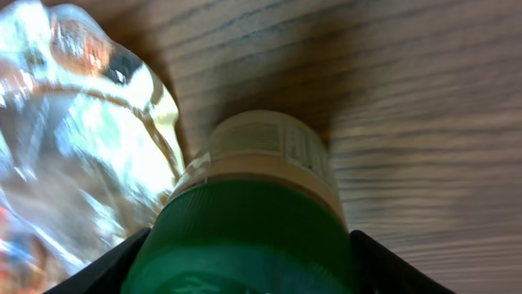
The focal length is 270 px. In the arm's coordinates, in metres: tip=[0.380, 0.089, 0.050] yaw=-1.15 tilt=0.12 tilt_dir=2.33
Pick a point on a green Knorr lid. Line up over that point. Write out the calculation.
Green Knorr lid: pixel (245, 238)
Going straight down, the gripper lands at: (271, 162)
Error right in the picture ≈ 0.001 m
Error up in the picture ≈ 0.028 m (measured parallel to the ground, though from here the point appears below the landing spot)
Picture right, in the arm's axes = (cos(yaw), sin(yaw)) = (cos(-1.15), sin(-1.15)) = (0.408, -0.913)
Picture up, in the arm's axes = (-sin(yaw), cos(yaw)) = (0.913, 0.408)
Move = error right × picture right + error up × picture up = 0.001 × (0.408, -0.913) + 0.028 × (0.913, 0.408) = (0.026, 0.011) m
Goal = tip + move = (0.380, 0.089) + (0.026, 0.011) = (0.406, 0.100) m
Length of the move = √(0.026² + 0.011²) = 0.028 m
Lined up before moving (within 0.02 m)? 0.028 ≥ 0.02, so no
